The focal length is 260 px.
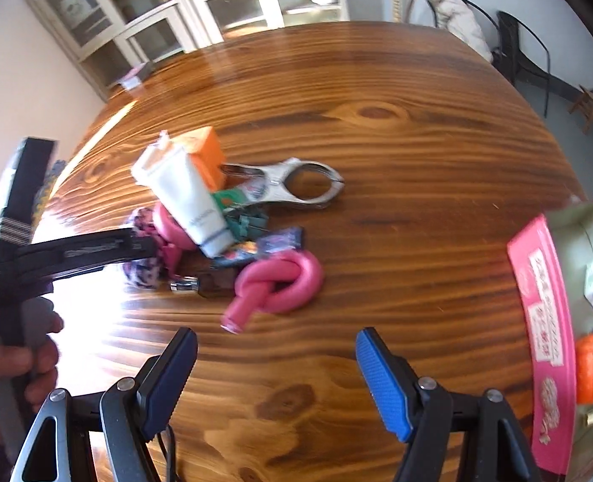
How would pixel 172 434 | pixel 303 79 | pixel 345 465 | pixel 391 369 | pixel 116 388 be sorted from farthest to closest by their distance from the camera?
1. pixel 303 79
2. pixel 172 434
3. pixel 345 465
4. pixel 391 369
5. pixel 116 388

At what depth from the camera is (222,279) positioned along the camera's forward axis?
0.637ft

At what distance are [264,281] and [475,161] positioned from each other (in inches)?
10.22

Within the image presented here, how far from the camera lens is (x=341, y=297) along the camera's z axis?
19.2 cm

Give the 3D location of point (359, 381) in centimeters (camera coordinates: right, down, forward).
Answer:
(4.7, 9.9, 16.2)

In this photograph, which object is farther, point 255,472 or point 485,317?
point 485,317

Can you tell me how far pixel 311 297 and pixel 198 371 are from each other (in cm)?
11.1

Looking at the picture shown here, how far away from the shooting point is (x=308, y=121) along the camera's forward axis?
288 millimetres

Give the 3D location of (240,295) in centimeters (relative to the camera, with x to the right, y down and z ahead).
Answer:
(-3.9, 3.8, 17.5)

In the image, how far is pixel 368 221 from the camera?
8.57 inches

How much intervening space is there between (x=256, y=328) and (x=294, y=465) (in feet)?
0.376

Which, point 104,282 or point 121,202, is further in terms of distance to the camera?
point 121,202

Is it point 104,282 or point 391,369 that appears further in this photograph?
point 104,282

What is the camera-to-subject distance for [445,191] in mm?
219

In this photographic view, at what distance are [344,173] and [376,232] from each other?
0.069m

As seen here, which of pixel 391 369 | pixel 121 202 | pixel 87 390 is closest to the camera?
pixel 391 369

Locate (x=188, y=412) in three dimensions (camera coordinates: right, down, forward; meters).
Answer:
(-0.087, 0.140, 0.165)

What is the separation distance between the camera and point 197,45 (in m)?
1.137

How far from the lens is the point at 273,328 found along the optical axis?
189mm

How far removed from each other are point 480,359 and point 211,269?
0.231 meters

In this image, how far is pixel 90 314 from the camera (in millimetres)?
222

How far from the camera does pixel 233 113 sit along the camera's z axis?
32.4cm
